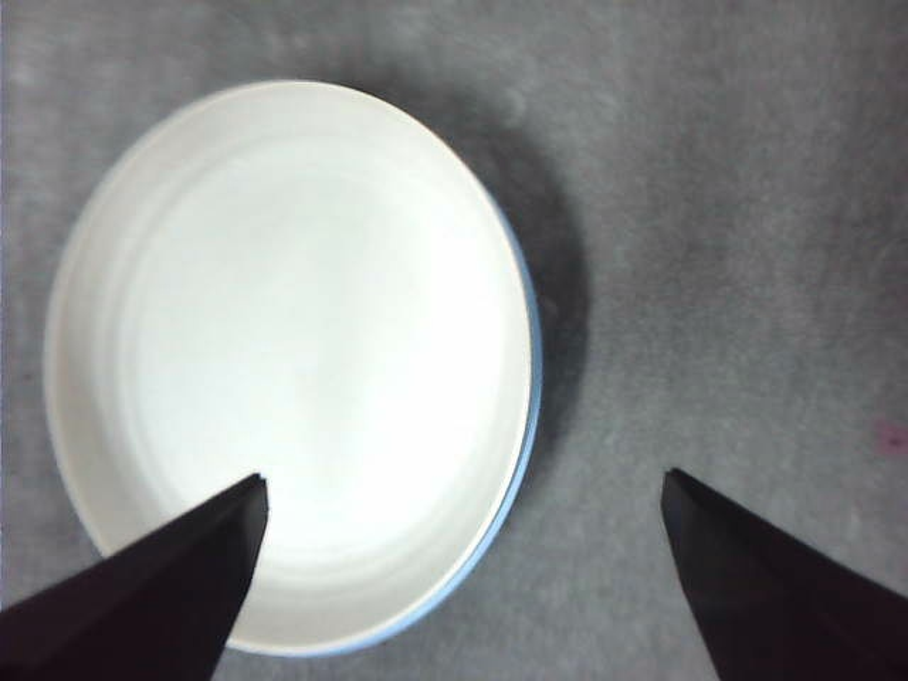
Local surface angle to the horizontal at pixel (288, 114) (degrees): 43
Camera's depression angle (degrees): 67
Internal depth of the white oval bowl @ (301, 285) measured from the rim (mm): 29
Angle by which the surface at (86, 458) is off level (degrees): 58
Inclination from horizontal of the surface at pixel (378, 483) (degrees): 3
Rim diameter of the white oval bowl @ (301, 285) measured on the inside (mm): 196
